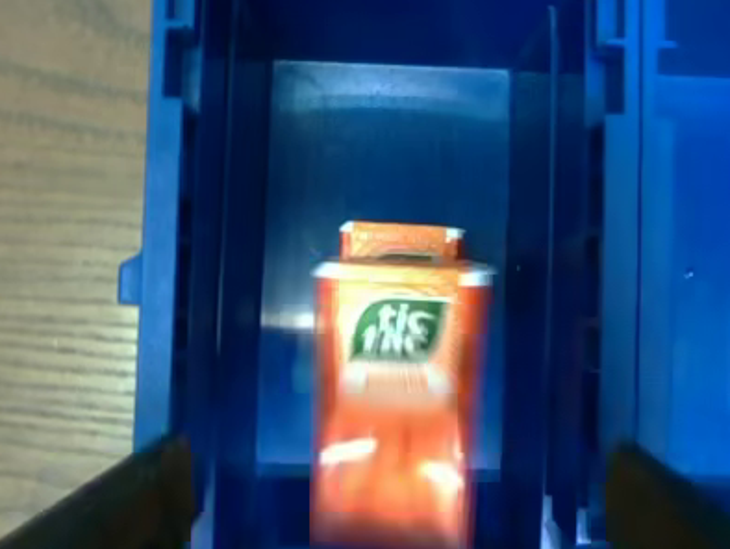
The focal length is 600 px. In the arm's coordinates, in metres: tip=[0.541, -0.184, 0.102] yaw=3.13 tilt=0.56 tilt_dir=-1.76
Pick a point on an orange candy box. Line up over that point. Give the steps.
Orange candy box: at (397, 390)
Where the gripper would land: (375, 410)
Error right in the image: about 0.005 m
Error up in the image: about 0.005 m
Image right, in the arm's axes = (cos(yaw), sin(yaw)) = (cos(3.13), sin(3.13)) = (-1.000, 0.012)
Image up, in the arm's axes = (-sin(yaw), cos(yaw)) = (-0.012, -1.000)
Move = error right * image right + error up * image up = 0.005 * (-1.000, 0.012) + 0.005 * (-0.012, -1.000) = (-0.005, -0.005) m
New position = tip + move = (0.541, -0.184) + (-0.005, -0.005) = (0.536, -0.189) m
Length of the move = sqrt((-0.005)^2 + (-0.005)^2) = 0.007 m
Already lined up (within 0.02 m)? 0.007 < 0.02, so yes
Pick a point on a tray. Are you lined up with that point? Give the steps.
Tray: at (619, 197)
Where the gripper would land: (375, 410)
Error right in the image: about 0.047 m
Error up in the image: about 0.051 m
Image right, in the arm's axes = (cos(yaw), sin(yaw)) = (cos(3.13), sin(3.13)) = (-1.000, 0.012)
Image up, in the arm's axes = (-sin(yaw), cos(yaw)) = (-0.012, -1.000)
Move = error right * image right + error up * image up = 0.047 * (-1.000, 0.012) + 0.051 * (-0.012, -1.000) = (-0.048, -0.050) m
New position = tip + move = (0.541, -0.184) + (-0.048, -0.050) = (0.493, -0.234) m
Length of the move = sqrt((-0.048)^2 + (-0.050)^2) = 0.069 m
Lined up (within 0.02 m)? 0.069 >= 0.02, so no
